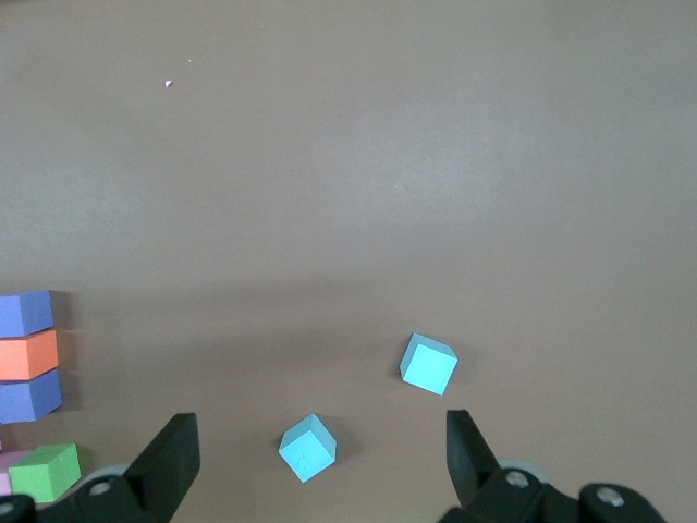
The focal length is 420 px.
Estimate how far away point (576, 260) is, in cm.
63.0
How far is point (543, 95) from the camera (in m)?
0.607
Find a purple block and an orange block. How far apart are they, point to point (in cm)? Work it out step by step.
Purple block: pixel (29, 400), depth: about 60.9 cm
Orange block: pixel (29, 356), depth: about 60.5 cm
Difference across the image: about 6.5 cm
Depth difference = 60.9 - 60.5 = 0.4 cm
Total distance = sqrt(difference across the image^2 + depth difference^2) = sqrt(6.5^2 + 0.4^2) = 6.5 cm
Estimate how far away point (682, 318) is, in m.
0.635
